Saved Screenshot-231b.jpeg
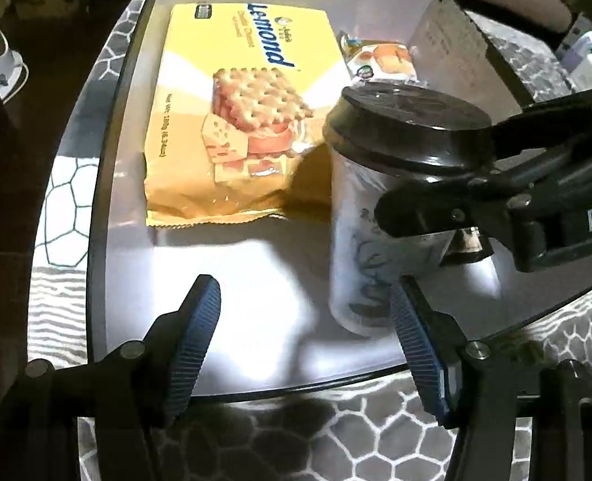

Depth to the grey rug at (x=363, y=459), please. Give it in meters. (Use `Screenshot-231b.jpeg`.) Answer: About 0.196 metres.
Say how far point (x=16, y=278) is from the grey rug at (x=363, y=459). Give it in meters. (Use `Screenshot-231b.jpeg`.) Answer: About 0.703 metres.
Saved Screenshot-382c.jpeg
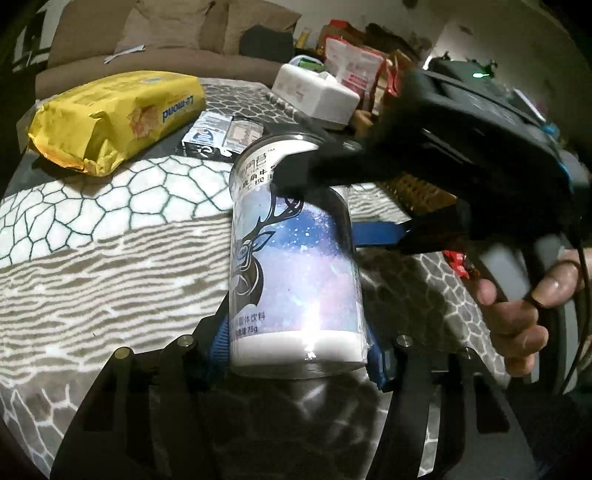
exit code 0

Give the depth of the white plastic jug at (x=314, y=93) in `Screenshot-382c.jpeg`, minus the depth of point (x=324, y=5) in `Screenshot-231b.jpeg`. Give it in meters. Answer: 0.062 metres.
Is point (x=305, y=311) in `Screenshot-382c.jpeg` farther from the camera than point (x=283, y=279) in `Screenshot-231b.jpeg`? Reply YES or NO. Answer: NO.
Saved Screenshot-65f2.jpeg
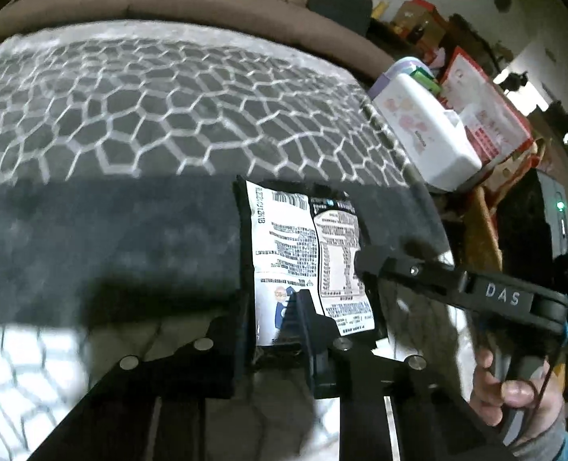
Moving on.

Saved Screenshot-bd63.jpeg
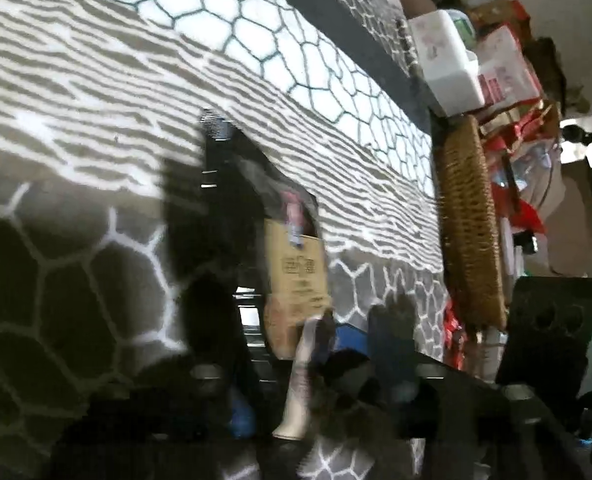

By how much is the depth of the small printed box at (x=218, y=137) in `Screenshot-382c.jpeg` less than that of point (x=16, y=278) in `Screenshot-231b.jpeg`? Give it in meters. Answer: 0.306 metres.
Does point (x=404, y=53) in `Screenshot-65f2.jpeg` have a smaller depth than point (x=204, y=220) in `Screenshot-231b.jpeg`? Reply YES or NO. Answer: NO.
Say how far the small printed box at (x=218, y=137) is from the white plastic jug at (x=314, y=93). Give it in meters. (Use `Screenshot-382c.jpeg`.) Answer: About 0.226 metres.
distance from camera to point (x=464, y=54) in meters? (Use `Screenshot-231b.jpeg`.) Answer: About 0.269 metres.
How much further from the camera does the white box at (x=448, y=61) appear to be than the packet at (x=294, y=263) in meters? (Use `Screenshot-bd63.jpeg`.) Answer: About 0.226 metres.
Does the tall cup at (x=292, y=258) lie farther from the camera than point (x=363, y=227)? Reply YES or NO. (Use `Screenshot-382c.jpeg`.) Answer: NO.
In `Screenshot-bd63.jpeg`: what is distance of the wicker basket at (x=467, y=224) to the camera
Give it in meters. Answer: About 0.315 metres.
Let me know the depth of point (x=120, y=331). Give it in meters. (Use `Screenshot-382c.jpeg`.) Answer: About 0.089 metres.
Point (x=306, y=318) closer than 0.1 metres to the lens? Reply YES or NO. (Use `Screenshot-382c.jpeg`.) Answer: YES.
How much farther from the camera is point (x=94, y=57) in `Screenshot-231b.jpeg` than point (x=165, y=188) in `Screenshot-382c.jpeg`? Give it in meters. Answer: 0.634 metres.
